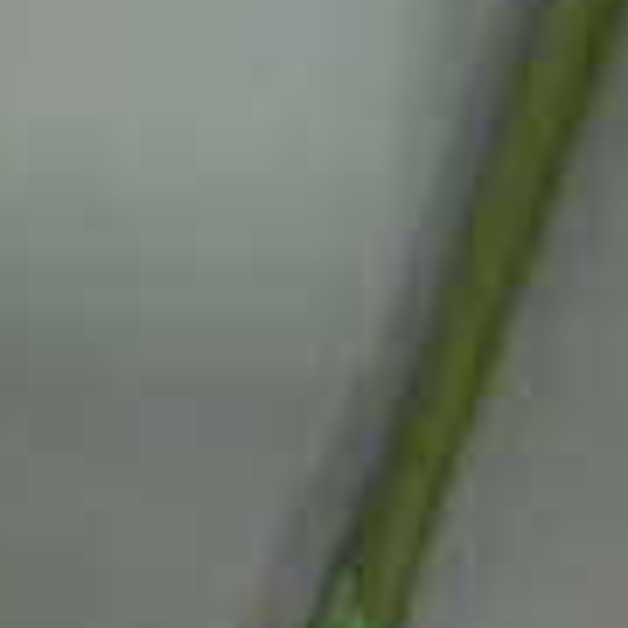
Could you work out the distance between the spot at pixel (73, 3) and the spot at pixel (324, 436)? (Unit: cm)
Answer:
Somewhere around 3.5 centimeters.
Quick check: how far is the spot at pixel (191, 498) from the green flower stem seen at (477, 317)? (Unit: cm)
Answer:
2.7 centimeters or so.
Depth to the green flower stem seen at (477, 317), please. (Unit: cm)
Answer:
The depth is 7.2 centimeters.
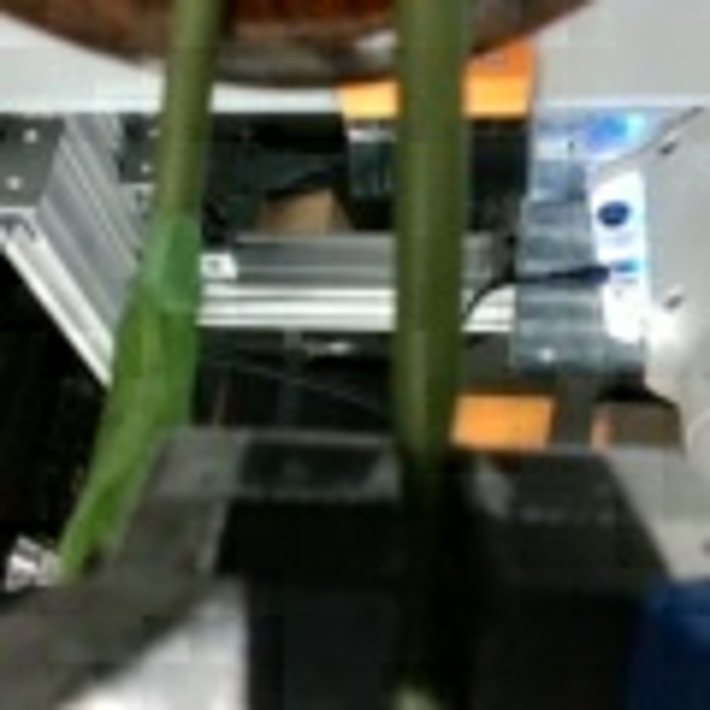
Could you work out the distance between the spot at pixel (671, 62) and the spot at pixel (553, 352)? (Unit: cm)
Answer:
Somewhere around 35.5 centimeters.
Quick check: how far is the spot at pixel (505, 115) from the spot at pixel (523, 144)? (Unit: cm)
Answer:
1.3 centimeters or so.
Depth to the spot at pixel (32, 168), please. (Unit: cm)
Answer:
The depth is 37.5 centimeters.
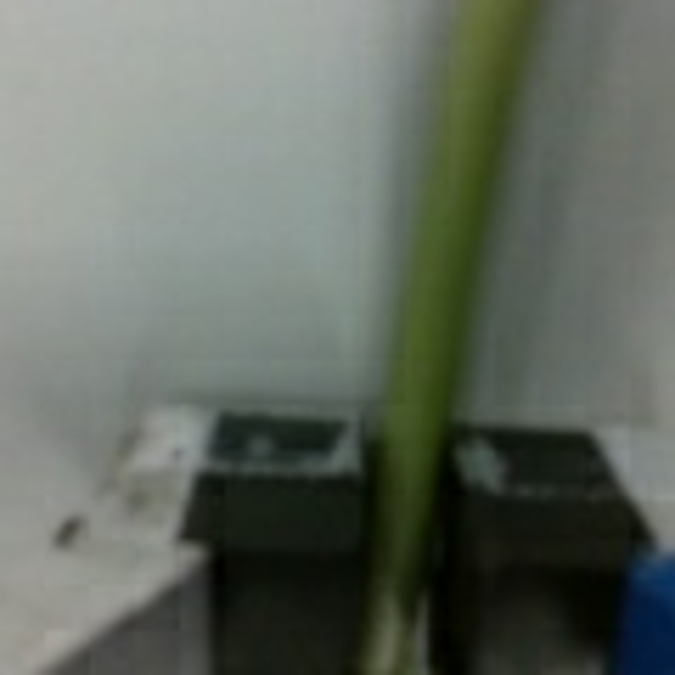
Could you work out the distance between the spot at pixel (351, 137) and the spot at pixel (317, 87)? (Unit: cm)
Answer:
Somewhere around 0.6 centimeters.
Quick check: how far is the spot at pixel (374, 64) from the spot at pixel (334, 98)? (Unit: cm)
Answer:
0.5 centimeters or so.
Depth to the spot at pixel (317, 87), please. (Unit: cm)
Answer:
The depth is 8.1 centimeters.
